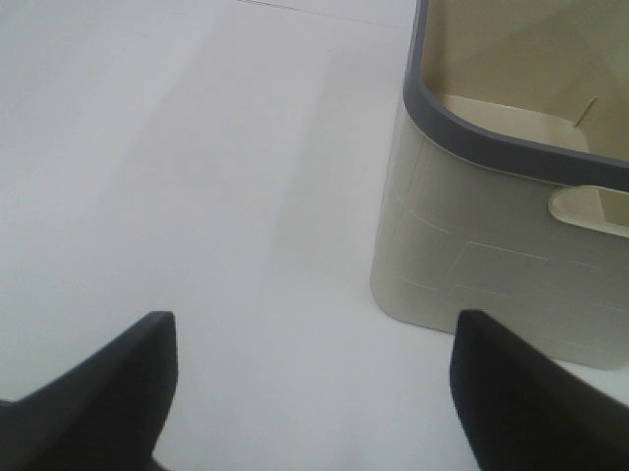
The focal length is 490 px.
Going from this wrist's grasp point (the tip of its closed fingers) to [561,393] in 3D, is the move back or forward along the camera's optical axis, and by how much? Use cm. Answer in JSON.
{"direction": "back", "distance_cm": 3.9}

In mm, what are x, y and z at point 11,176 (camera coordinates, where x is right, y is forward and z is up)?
(-276, 452, 39)

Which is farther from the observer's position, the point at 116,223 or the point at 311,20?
the point at 311,20

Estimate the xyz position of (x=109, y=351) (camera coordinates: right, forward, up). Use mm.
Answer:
(-39, 94, -25)

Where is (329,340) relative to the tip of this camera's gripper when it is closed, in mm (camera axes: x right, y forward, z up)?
(11, 258, -63)

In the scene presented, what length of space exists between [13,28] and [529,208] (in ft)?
2.02

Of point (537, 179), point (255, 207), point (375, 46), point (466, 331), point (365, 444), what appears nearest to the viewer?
point (466, 331)

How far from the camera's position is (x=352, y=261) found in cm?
42.6

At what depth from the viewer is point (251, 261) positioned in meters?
0.42

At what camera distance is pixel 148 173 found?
0.47 metres

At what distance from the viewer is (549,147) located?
229mm

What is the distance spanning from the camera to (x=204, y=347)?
1.204ft

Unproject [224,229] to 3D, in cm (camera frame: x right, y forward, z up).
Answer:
(-8.0, 43.5, -0.9)

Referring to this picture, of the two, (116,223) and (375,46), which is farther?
(375,46)

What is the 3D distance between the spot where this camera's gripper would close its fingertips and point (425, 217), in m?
0.18

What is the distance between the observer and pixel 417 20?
28.2cm

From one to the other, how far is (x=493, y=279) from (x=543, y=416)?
0.25 metres

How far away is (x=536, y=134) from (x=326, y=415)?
398mm

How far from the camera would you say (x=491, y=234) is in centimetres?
28.2

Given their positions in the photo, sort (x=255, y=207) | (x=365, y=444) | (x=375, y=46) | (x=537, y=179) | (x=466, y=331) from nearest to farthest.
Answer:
1. (x=466, y=331)
2. (x=537, y=179)
3. (x=365, y=444)
4. (x=255, y=207)
5. (x=375, y=46)

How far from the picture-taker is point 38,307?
37.6 centimetres

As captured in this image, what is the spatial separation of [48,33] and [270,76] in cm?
26.9

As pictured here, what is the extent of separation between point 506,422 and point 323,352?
28.8 centimetres

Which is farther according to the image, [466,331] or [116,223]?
[116,223]

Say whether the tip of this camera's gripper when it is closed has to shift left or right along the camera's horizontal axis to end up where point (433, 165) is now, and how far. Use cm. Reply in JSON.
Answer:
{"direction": "right", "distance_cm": 6.2}

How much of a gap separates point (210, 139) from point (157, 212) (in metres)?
0.10

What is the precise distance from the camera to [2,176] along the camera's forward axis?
1.480 feet
